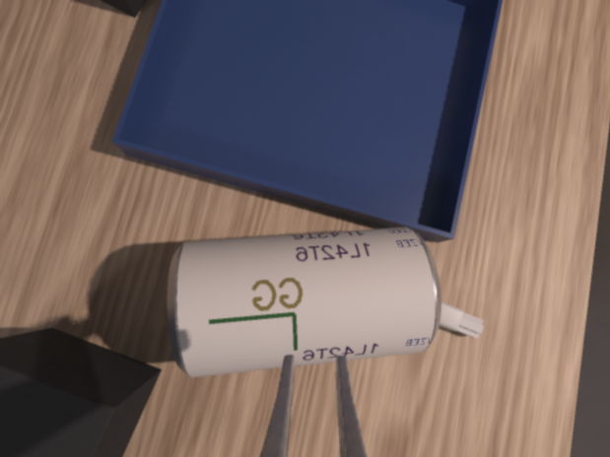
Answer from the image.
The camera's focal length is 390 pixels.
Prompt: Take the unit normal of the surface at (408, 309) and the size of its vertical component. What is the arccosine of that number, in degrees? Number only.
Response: 15

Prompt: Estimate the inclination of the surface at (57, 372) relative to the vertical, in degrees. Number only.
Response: 0

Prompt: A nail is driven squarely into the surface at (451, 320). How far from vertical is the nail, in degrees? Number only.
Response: 1

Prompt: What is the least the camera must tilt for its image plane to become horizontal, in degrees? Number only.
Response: 10

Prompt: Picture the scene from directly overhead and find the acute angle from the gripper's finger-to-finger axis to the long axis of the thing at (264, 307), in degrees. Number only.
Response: 6

